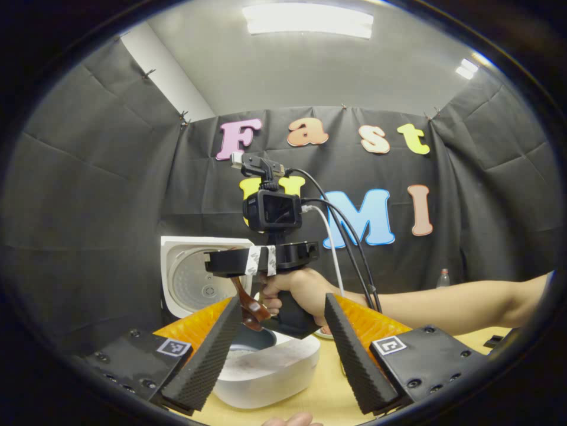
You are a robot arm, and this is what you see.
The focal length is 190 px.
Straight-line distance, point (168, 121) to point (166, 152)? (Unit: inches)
10.4 inches
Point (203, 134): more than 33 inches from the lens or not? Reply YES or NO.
YES
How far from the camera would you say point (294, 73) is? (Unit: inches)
67.2 inches
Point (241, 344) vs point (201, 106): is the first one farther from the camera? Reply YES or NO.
NO
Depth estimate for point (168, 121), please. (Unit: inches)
38.3 inches
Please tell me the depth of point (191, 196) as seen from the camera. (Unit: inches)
39.7 inches
